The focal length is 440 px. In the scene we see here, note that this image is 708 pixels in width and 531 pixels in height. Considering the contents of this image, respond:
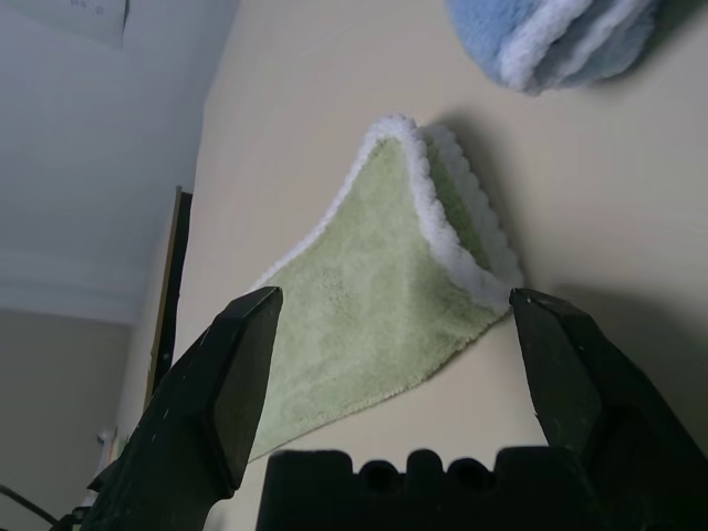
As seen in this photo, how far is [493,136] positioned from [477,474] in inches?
5.85

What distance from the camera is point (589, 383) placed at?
8.0cm

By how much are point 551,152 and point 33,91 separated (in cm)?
140.9

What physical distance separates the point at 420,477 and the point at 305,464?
0.058ft

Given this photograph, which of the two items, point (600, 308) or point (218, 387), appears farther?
point (600, 308)

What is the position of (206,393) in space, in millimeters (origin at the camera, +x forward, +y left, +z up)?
(79, 26, -23)

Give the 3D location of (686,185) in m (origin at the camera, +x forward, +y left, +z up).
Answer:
(0.114, -0.089, 0.022)

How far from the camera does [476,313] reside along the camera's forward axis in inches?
6.09

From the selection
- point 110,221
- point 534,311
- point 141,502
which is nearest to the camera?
point 141,502

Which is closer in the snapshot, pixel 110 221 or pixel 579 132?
pixel 579 132

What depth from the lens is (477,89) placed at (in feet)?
0.64

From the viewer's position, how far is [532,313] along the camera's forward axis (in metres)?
0.11

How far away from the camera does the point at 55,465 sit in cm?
173.6

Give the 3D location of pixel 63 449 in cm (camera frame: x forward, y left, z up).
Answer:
(176.7, 117.5, -74.4)

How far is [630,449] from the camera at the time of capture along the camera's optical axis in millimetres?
74

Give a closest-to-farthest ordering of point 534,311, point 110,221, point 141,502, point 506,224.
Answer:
point 141,502, point 534,311, point 506,224, point 110,221

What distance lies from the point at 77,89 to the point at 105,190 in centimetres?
38.7

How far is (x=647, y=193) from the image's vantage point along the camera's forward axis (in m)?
0.12

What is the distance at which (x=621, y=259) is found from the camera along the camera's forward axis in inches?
4.90

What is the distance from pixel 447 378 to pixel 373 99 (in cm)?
19.4

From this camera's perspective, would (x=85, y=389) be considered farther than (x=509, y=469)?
Yes

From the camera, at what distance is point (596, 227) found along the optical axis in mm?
133

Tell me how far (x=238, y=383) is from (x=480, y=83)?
17.0 cm
